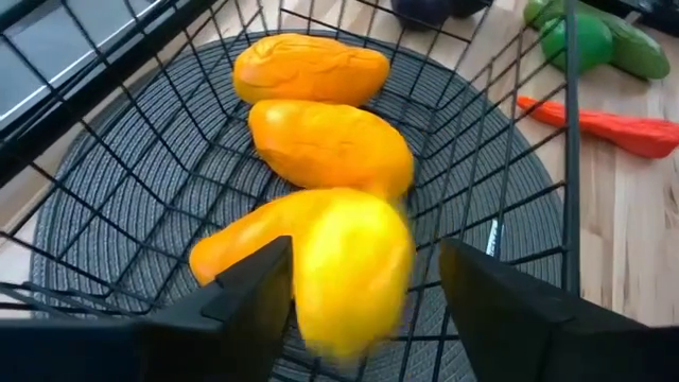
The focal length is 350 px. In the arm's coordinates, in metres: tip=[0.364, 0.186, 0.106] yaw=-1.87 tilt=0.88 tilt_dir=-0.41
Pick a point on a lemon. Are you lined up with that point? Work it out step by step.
Lemon: at (350, 264)
Going straight down, the gripper lands at: (361, 274)
Error right in the image ≈ -0.004 m
Error up in the image ≈ 0.004 m
Image right, in the arm's axes = (cos(yaw), sin(yaw)) = (cos(-1.87), sin(-1.87)) = (-0.295, -0.956)
Image up, in the arm's axes = (-sin(yaw), cos(yaw)) = (0.956, -0.295)
Move = error right × image right + error up × image up = -0.004 × (-0.295, -0.956) + 0.004 × (0.956, -0.295) = (0.005, 0.003) m
New position = tip + move = (0.364, 0.186) + (0.005, 0.003) = (0.369, 0.189) m
Distance to move = √(0.005² + 0.003²) = 0.006 m
Lined up (within 0.02 m)? 0.006 < 0.02, so yes
